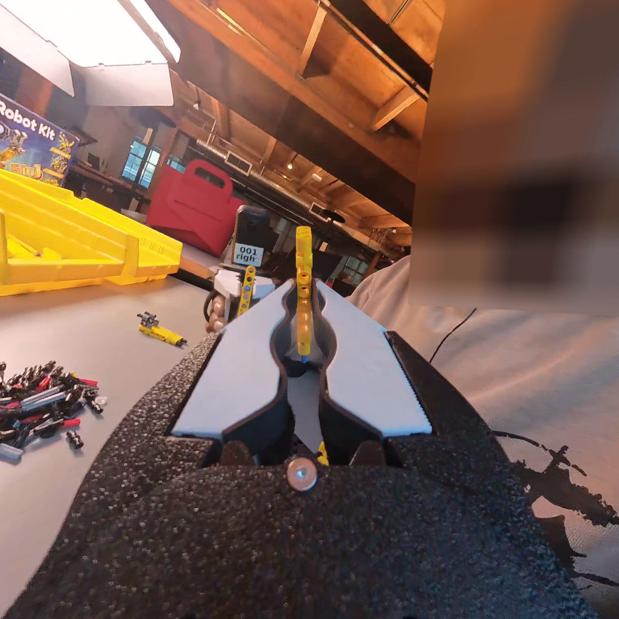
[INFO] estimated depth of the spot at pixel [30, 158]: 51.9 centimetres
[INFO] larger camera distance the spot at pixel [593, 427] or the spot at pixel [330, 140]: the spot at pixel [330, 140]
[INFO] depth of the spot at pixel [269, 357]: 8.5 centimetres
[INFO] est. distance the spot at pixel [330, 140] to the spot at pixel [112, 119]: 327.5 centimetres
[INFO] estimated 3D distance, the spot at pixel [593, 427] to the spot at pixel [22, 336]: 49.6 centimetres
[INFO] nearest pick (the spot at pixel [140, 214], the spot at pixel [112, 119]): the spot at pixel [140, 214]
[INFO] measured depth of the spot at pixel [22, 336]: 25.9 centimetres
